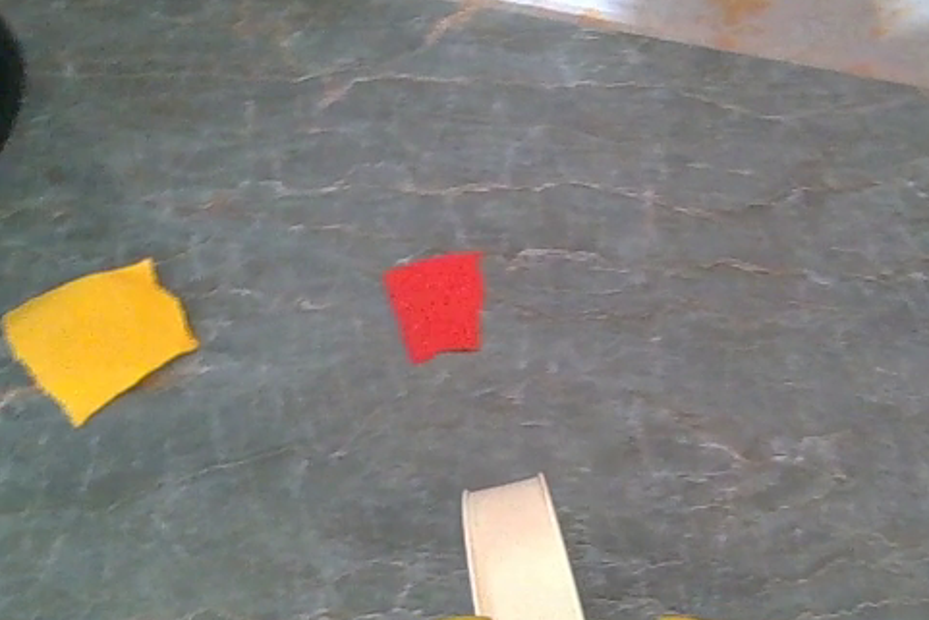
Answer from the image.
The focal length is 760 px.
- the red scrap at x=433, y=304 width across: 4 centimeters
- distance camera to the yellow scrap at x=99, y=337: 30 centimeters
- the cream brush at x=530, y=607 depth estimate: 16 centimeters
- Distance (the yellow scrap at x=99, y=337, the red scrap at x=433, y=304): 13 centimeters
